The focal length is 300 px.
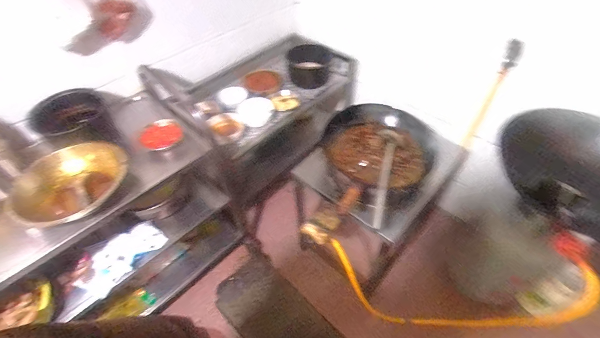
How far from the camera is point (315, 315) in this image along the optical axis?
1.420 metres

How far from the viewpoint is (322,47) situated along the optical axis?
5.089 feet

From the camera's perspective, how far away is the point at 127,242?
1.070 meters

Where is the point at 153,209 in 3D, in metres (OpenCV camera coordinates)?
(-0.526, 0.145, 1.079)

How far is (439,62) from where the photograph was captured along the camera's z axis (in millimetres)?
2038

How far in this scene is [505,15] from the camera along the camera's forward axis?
173.3 cm

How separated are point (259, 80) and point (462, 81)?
1.399 metres

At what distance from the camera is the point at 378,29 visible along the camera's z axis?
1.973 meters

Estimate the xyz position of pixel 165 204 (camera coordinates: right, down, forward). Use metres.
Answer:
(-0.487, 0.128, 1.091)

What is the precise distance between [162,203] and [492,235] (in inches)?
52.54

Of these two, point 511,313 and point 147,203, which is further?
point 511,313

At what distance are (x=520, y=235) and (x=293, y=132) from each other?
1.050 metres

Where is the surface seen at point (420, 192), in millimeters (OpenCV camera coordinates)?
(405, 79, 1012)

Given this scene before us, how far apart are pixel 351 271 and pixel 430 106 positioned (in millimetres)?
1605

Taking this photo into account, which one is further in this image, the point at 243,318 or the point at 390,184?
the point at 243,318

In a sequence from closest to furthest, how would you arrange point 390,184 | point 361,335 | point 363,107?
point 390,184
point 363,107
point 361,335

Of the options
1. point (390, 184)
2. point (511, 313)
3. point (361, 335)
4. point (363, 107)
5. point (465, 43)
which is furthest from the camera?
point (465, 43)

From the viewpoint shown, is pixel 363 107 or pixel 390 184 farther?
pixel 363 107

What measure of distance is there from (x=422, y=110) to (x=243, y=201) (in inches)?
58.18

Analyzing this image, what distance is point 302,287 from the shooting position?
60.50 inches

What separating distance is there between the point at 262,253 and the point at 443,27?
1.772 m

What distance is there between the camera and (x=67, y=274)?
0.973m

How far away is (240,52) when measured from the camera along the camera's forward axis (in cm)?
165.7
